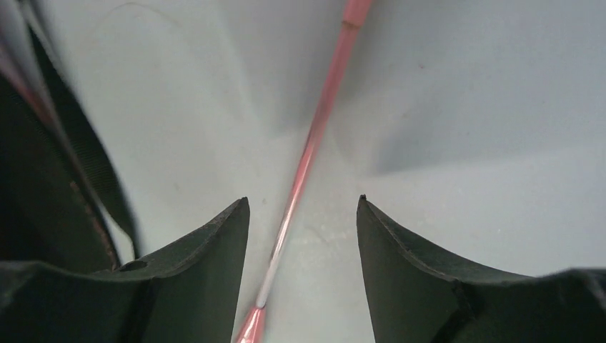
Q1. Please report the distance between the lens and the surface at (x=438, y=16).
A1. Around 12.2 centimeters

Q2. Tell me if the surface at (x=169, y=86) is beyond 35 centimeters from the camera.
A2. No

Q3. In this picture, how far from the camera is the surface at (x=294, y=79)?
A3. Around 15.5 centimeters

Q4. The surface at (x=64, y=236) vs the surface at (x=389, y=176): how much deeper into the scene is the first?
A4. Around 13.1 centimeters

